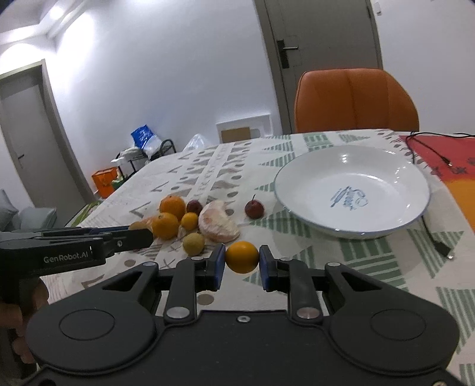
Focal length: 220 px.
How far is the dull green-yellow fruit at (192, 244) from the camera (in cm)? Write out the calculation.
True size ≈ 2.9 cm
Edge pixels: (182, 248), (205, 241)
Size in the image = √((205 - 182)² + (248 - 241)²) = 24 px
Distance from the camera = focal length · true size / size in the image = 220 · 2.9 / 24 = 26.6 cm
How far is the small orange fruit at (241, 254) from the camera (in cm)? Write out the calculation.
True size ≈ 2.0 cm
Edge pixels: (241, 240), (241, 273)
Size in the image = 273 - 240 = 33 px
Distance from the camera = focal length · true size / size in the image = 220 · 2.0 / 33 = 13.3 cm
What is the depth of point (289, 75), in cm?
146.7
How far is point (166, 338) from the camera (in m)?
0.045
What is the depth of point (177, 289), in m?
0.069
